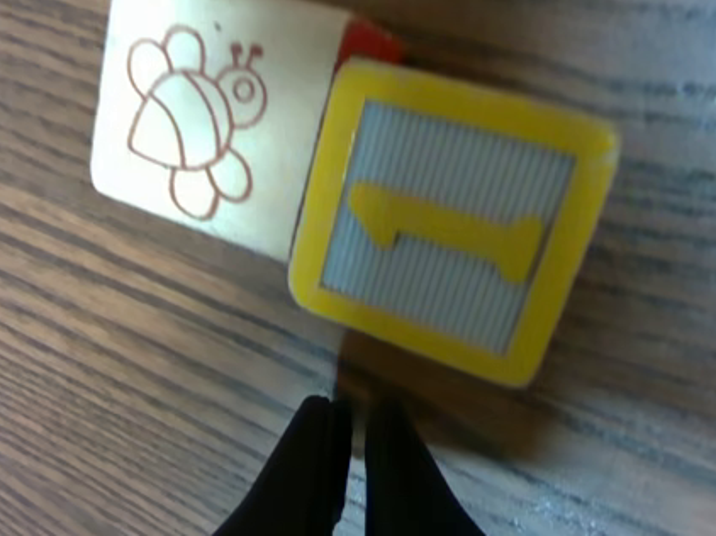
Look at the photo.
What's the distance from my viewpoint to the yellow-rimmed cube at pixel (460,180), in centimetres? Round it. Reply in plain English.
Along the camera's viewing axis, the yellow-rimmed cube at pixel (460,180) is 6 centimetres out.
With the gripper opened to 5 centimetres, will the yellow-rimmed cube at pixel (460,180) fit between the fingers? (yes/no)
yes
